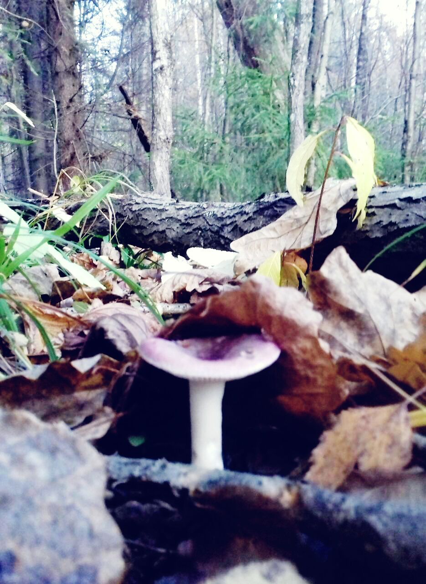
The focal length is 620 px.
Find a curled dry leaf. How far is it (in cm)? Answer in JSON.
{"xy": [283, 328], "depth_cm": 30.1}
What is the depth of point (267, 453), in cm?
29.9
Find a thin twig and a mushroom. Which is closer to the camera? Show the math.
Thin twig: at (322, 189), depth: about 48.0 cm
Mushroom: at (209, 379), depth: about 28.4 cm
Compare the depths: 28.4 < 48.0
Answer: mushroom
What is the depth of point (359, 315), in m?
0.34
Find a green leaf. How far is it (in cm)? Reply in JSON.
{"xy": [361, 163], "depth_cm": 43.8}
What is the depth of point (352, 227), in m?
0.57
